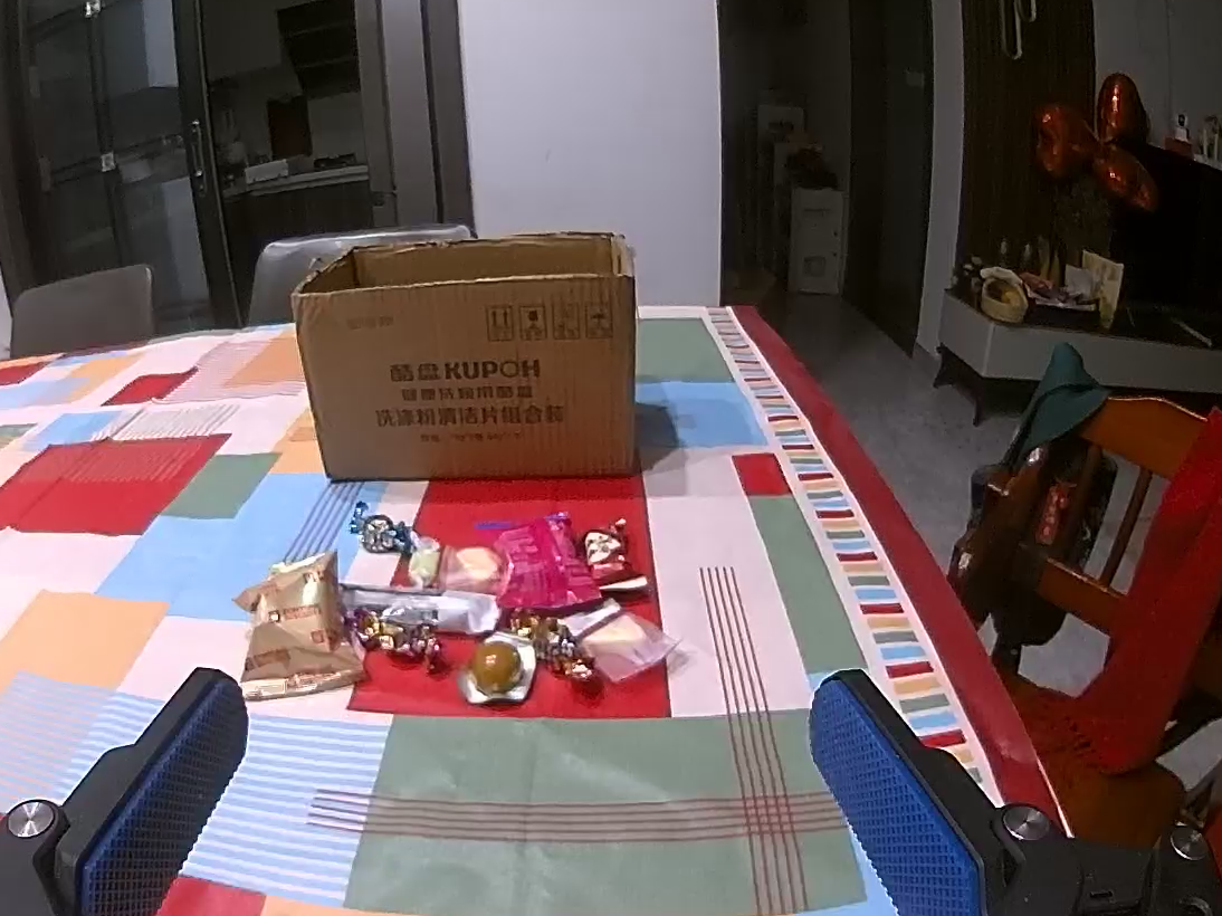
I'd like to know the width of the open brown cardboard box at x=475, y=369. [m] 0.231
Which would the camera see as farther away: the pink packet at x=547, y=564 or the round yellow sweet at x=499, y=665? pink packet
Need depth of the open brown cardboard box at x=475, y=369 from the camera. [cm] 45.8
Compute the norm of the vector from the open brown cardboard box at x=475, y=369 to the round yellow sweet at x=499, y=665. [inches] 8.3
